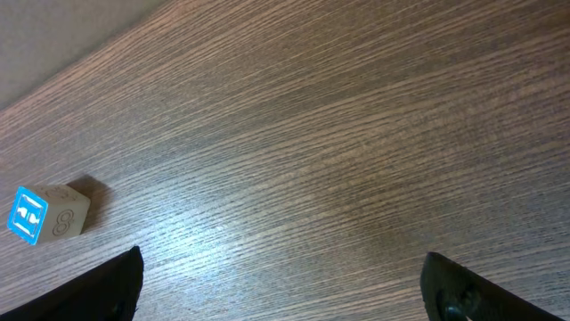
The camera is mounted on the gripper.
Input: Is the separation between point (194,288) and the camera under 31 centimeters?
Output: yes
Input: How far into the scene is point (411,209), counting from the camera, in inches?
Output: 5.8
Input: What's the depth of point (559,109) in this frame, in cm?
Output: 13.4
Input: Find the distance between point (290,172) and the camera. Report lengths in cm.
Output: 16.6
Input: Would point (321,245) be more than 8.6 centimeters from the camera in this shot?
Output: yes
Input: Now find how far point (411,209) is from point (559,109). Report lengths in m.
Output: 0.081
